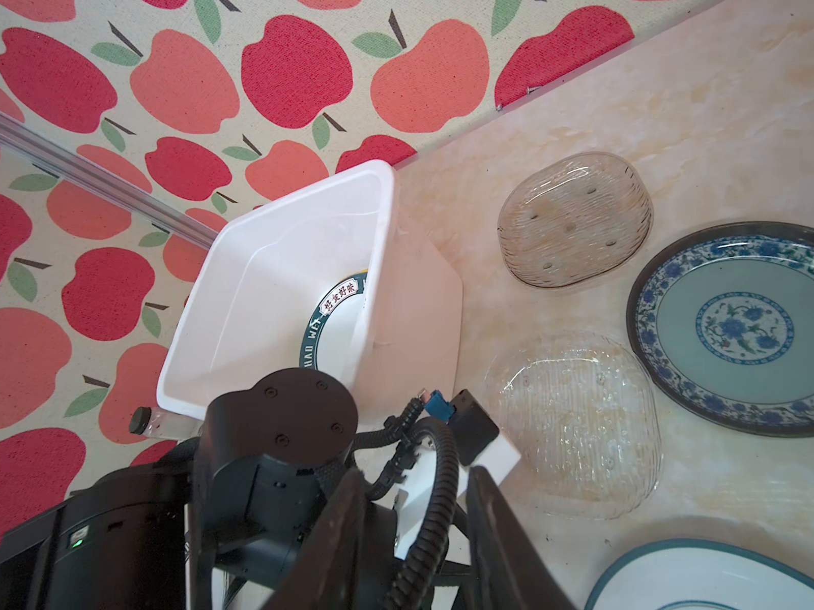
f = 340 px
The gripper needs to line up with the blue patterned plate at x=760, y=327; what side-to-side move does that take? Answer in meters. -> right 0.259 m
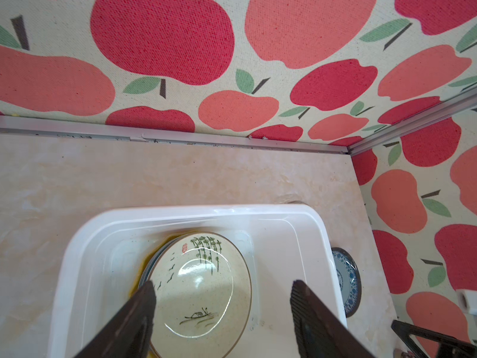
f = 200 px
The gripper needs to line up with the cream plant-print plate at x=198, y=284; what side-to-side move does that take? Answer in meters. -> left 0.043 m
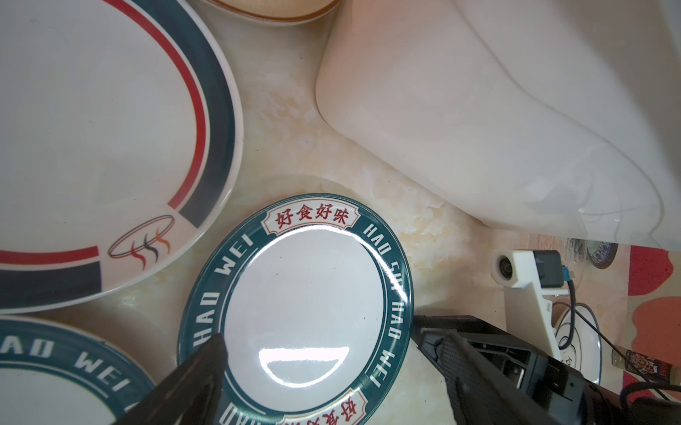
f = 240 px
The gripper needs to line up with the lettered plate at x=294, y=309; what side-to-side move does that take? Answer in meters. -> left 0.032 m
